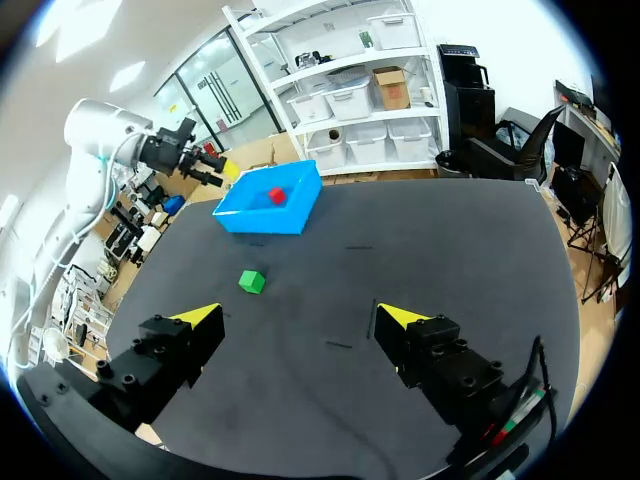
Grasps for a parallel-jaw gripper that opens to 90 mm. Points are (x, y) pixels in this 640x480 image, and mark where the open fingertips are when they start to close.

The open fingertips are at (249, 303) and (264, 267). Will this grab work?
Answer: Yes

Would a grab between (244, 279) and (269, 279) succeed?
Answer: Yes

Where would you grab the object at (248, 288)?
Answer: [[245, 297], [263, 270]]

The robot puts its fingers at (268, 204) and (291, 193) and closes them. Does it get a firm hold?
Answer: Yes

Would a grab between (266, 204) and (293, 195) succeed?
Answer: Yes

